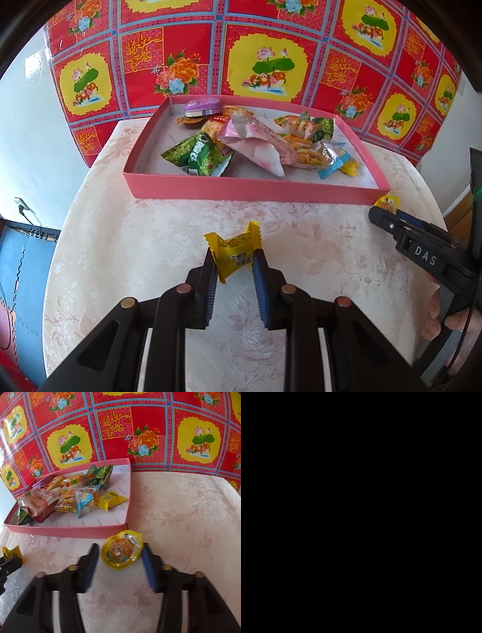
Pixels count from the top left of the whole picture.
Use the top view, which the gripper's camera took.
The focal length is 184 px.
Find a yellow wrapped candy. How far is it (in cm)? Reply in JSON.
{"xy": [234, 252], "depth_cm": 10.6}
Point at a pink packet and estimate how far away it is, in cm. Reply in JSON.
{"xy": [259, 144], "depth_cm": 14.2}
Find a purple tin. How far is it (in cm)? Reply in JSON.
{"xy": [202, 106], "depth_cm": 19.6}
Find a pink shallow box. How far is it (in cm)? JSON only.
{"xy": [256, 189], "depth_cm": 15.0}
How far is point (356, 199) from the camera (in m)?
0.170
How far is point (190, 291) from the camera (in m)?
0.076
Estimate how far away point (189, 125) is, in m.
0.228
